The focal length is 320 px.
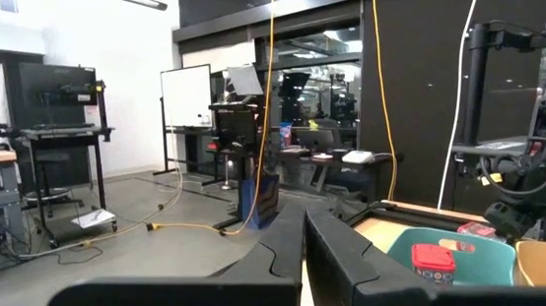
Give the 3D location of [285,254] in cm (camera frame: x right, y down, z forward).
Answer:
(0.3, 2.2, 6.7)

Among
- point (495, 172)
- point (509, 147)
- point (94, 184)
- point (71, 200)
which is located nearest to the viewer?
point (495, 172)

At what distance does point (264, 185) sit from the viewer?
323.8 cm

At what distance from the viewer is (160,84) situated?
5.311 meters

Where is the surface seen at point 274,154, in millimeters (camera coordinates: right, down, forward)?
(11, 19, 2784)

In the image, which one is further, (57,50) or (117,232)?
(57,50)

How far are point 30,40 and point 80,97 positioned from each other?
7.347 ft

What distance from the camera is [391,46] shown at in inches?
115.28

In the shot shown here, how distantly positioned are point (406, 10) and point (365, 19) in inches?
16.03

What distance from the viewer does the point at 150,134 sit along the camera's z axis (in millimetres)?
5300

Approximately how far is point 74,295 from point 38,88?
3.274 meters

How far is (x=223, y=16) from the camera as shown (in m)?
4.689

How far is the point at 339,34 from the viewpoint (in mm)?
3708

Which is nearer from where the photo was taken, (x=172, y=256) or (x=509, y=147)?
(x=509, y=147)

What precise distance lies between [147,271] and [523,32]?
255.2cm

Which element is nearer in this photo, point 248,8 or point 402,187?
point 402,187

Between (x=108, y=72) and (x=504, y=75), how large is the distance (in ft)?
16.180

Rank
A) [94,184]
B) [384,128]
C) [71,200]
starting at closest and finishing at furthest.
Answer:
[384,128]
[71,200]
[94,184]

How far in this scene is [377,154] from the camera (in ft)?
8.176

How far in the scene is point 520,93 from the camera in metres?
2.419

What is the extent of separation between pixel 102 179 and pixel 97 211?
1.130 ft

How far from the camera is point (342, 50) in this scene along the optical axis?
12.216 ft

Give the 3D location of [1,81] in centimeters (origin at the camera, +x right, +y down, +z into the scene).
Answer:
(-313.4, -83.1, 359.2)
